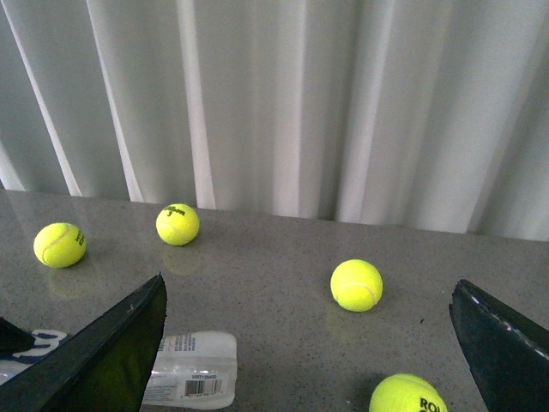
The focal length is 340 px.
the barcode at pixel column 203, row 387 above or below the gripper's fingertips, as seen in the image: below
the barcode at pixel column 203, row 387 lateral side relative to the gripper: left
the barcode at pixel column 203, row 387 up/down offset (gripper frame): 21.8 cm down
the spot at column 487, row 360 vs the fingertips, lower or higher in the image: lower
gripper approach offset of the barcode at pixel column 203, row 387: 10.7 cm
